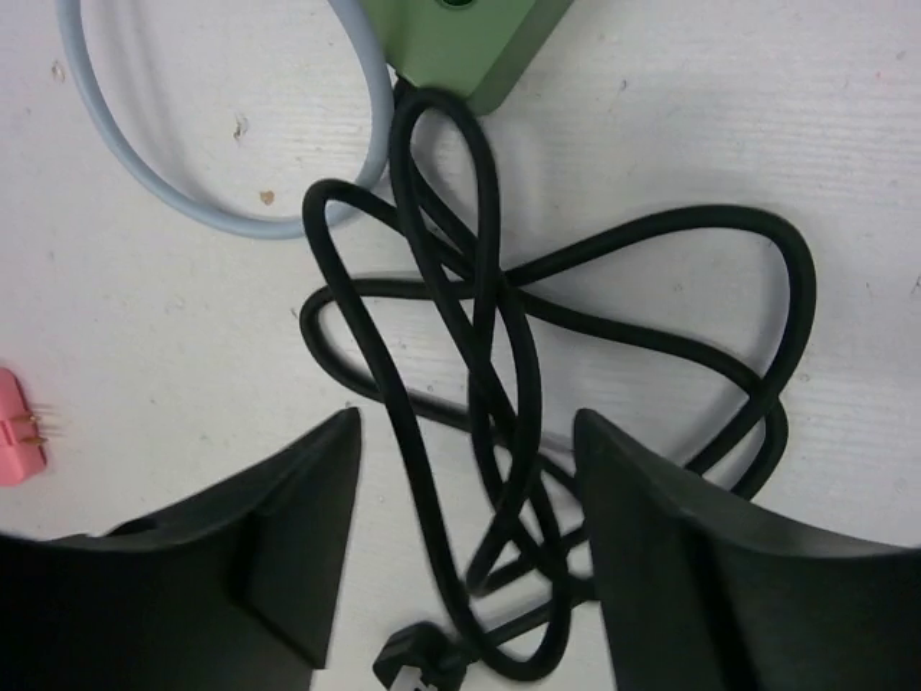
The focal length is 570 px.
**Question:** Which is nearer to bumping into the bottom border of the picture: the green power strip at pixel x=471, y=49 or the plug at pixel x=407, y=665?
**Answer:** The plug

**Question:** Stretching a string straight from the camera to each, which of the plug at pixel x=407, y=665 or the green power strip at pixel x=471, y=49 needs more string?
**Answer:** The plug

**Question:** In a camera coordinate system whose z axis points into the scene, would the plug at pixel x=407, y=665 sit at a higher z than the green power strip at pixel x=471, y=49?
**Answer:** Yes

